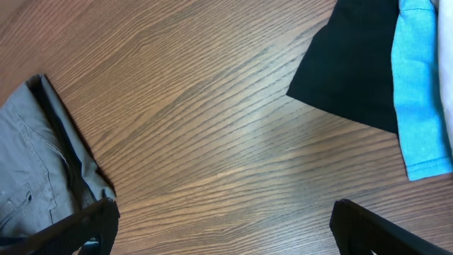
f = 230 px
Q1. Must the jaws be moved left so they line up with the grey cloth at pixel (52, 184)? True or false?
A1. true

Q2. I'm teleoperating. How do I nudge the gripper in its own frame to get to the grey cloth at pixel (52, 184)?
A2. left: 31.1 cm, down: 19.3 cm and forward: 25.5 cm

